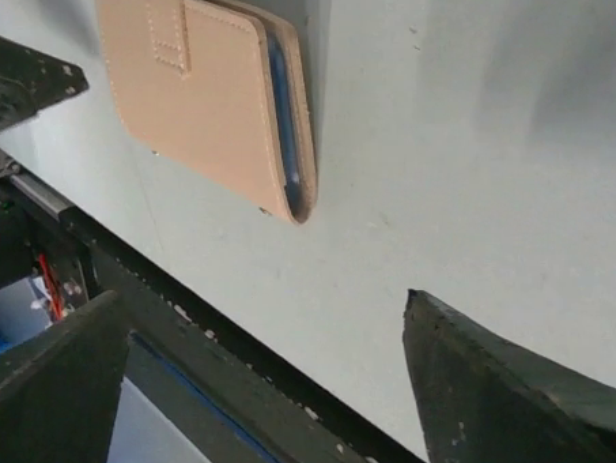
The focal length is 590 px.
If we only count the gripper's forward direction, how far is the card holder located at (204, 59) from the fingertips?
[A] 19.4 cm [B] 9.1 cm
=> B
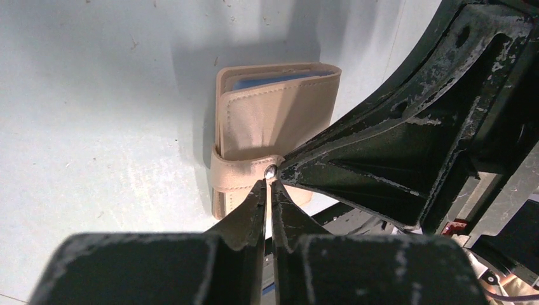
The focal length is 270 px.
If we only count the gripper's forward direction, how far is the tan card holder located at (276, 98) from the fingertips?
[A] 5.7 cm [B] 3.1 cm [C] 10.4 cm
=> B
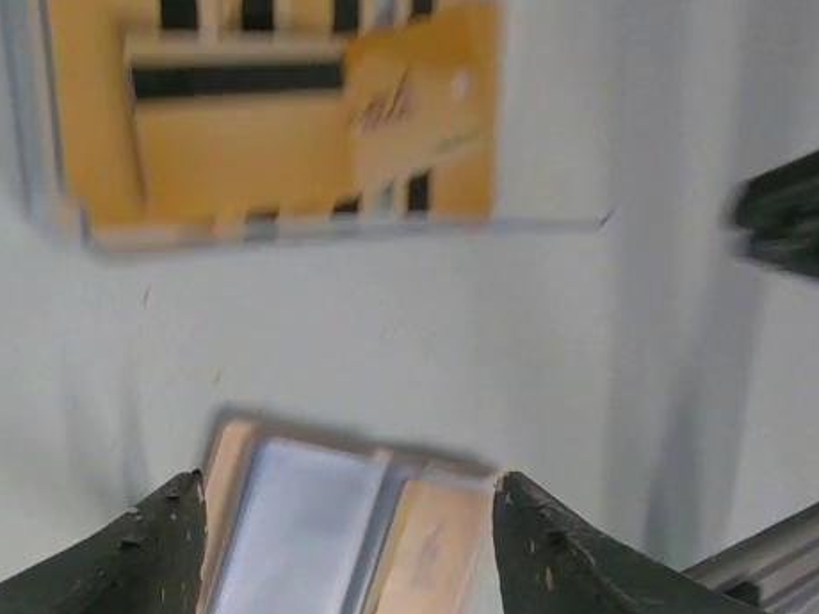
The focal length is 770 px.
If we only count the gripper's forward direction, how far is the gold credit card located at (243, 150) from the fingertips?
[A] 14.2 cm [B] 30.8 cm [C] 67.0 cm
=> A
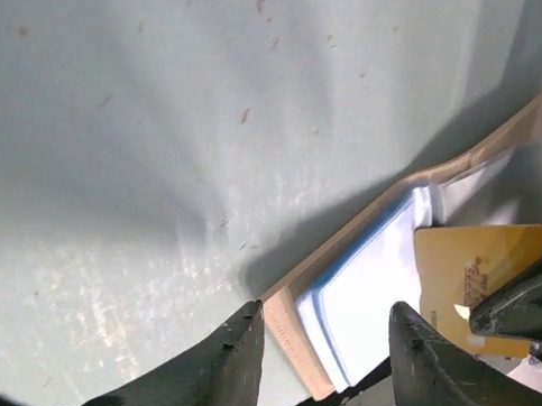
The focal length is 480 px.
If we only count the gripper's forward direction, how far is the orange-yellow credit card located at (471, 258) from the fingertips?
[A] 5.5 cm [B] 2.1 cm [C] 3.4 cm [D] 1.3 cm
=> A
